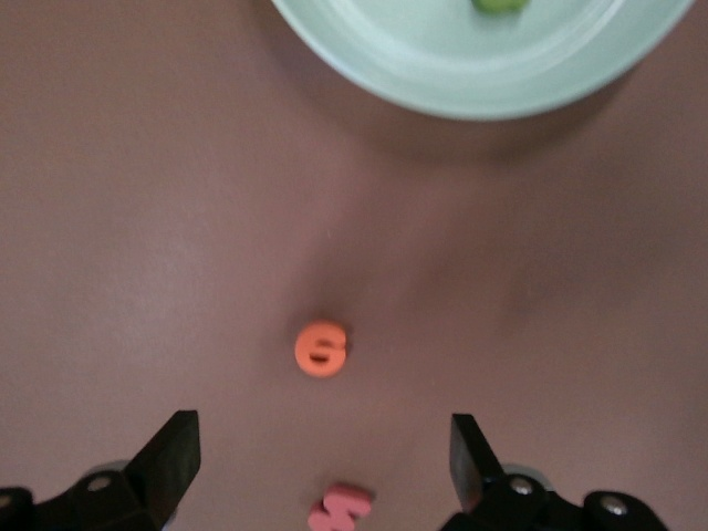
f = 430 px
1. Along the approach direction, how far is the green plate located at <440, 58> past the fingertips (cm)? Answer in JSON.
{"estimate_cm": 4.1}
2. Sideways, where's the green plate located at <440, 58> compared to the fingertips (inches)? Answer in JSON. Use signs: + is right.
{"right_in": 1.9}
